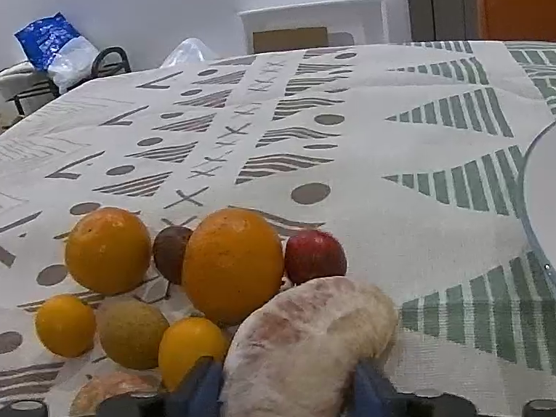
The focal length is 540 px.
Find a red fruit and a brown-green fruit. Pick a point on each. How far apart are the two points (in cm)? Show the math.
Red fruit: at (312, 250), depth ≈ 20.8 cm
Brown-green fruit: at (171, 240), depth ≈ 22.4 cm
Difference in the image plane ≈ 5.8 cm
Depth difference = 22.4 − 20.8 = 1.6 cm
Total distance = √(difference in the image plane² + depth difference²) = √(5.8² + 1.6²) = 6.0 cm
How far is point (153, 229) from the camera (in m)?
0.26
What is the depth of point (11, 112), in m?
1.95
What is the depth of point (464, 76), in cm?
36.5
